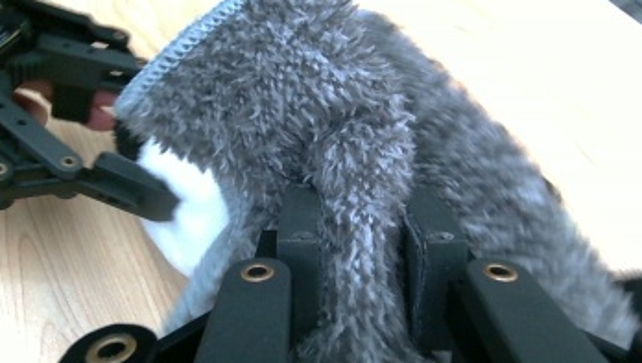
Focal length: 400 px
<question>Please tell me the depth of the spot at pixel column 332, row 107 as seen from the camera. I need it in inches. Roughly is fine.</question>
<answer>4</answer>
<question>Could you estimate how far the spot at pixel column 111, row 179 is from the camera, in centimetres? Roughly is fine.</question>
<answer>17</answer>
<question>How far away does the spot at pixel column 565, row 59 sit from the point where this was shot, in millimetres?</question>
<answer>306</answer>
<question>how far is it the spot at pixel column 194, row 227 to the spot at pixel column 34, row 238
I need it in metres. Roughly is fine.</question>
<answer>0.13</answer>
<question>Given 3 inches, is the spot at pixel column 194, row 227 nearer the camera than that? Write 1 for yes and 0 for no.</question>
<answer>0</answer>
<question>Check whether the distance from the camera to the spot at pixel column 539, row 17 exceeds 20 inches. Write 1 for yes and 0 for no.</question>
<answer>0</answer>
